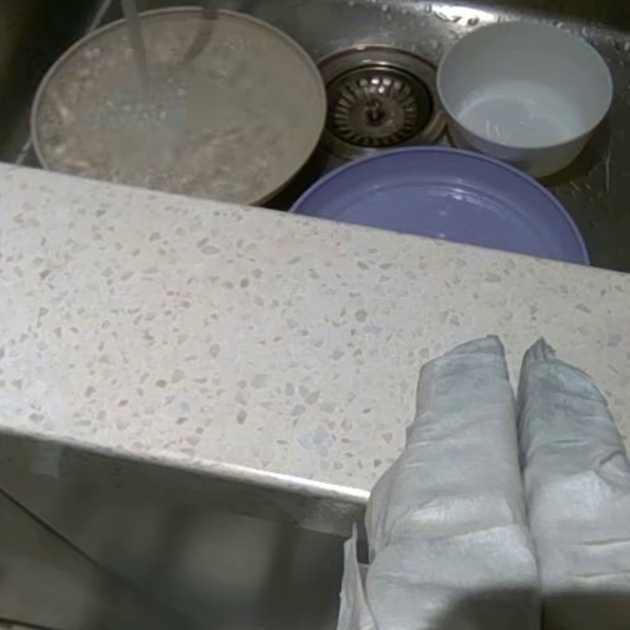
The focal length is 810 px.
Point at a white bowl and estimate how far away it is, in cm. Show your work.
Location: (523, 76)
Endpoints: (444, 58), (597, 123)
Apparent size = √((597 - 444)² + (123 - 58)²) = 166 px
Real size ≈ 12.0 cm
Distance from the camera = focal length · real size / apparent size = 810 · 12.0 / 166 = 58.6 cm
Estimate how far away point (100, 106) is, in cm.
54.9
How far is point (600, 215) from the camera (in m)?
0.555
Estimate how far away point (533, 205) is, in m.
0.517
